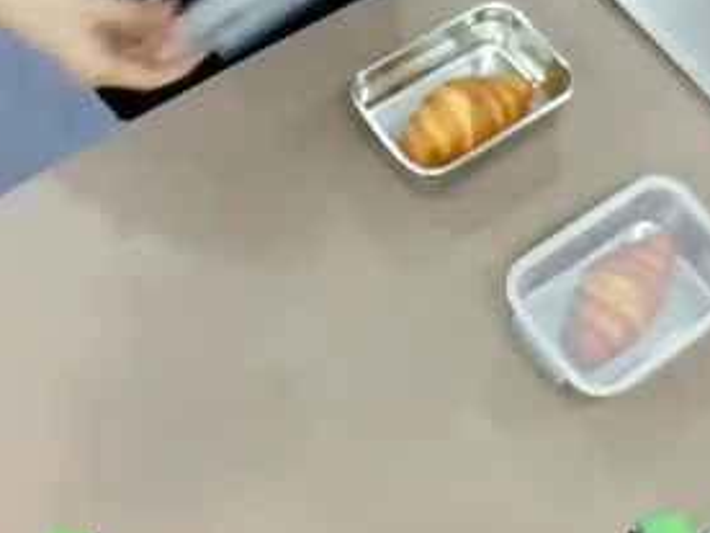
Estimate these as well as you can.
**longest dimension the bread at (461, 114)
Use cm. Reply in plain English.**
Looks like 13.3 centimetres.

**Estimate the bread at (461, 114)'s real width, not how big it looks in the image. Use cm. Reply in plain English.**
My estimate is 6.3 centimetres.

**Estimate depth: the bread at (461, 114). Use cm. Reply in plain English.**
Looks like 80.8 centimetres.

